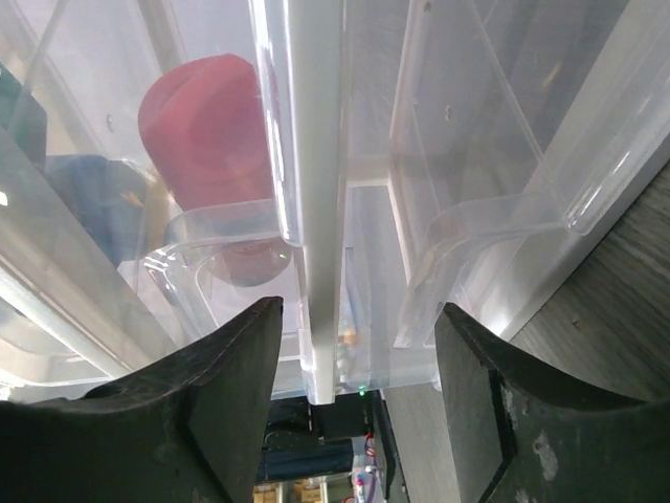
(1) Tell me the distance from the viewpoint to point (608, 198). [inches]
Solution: 3.8in
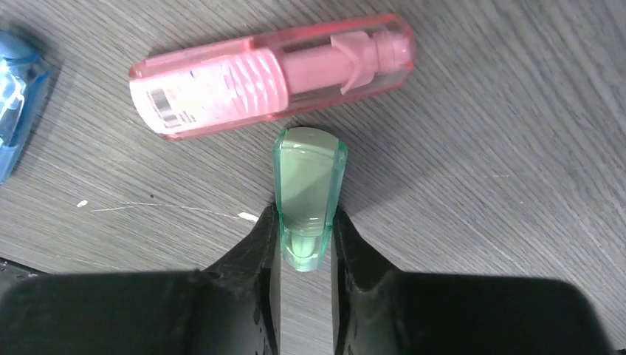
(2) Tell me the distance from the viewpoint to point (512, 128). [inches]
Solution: 4.4in
